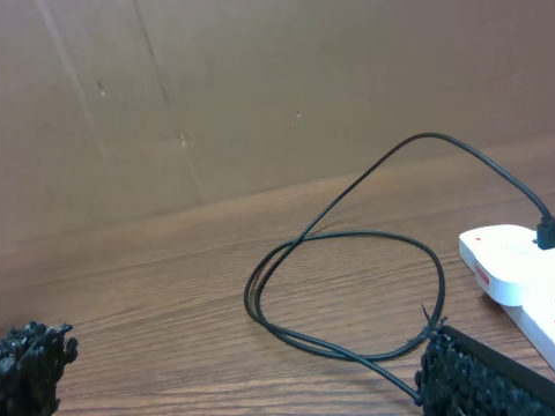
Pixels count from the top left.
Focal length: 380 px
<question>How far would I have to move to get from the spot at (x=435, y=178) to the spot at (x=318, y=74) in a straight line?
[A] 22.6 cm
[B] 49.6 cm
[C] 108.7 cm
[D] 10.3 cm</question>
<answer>[A] 22.6 cm</answer>
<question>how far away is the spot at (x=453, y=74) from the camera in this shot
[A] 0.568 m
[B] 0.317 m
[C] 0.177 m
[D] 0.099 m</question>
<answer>[A] 0.568 m</answer>
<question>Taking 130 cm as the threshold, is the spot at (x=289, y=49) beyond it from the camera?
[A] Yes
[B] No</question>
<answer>[B] No</answer>
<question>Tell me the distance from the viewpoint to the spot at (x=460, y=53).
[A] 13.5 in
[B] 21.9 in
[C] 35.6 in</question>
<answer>[B] 21.9 in</answer>
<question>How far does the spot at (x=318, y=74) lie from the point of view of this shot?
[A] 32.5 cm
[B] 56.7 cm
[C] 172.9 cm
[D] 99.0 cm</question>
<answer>[B] 56.7 cm</answer>
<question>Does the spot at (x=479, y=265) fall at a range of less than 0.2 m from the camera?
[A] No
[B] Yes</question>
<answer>[A] No</answer>
